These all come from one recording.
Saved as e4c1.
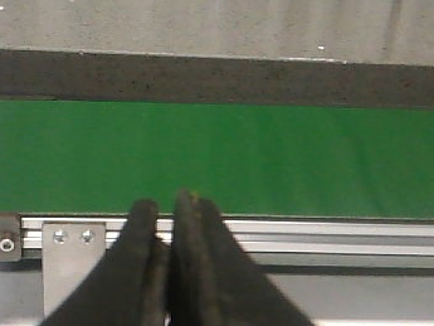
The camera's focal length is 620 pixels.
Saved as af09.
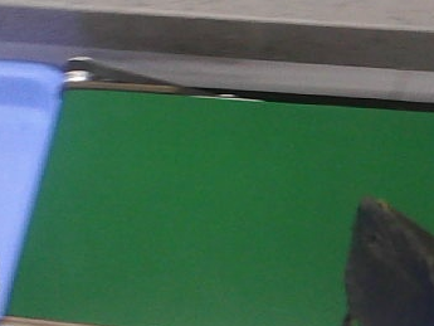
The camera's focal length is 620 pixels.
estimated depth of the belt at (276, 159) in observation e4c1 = 40.2 cm
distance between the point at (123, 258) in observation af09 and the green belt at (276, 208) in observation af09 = 8.8 cm
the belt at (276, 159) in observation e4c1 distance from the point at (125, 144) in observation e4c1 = 9.9 cm
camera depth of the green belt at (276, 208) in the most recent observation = 35.1 cm
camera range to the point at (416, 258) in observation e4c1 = 37.1 cm
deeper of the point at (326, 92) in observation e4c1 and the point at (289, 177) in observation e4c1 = the point at (326, 92) in observation e4c1
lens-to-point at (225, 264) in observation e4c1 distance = 9.4 cm
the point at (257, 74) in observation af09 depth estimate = 44.2 cm
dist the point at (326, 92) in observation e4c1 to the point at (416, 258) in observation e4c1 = 19.3 cm
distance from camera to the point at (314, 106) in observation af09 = 38.9 cm
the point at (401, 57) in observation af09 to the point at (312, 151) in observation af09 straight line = 10.2 cm
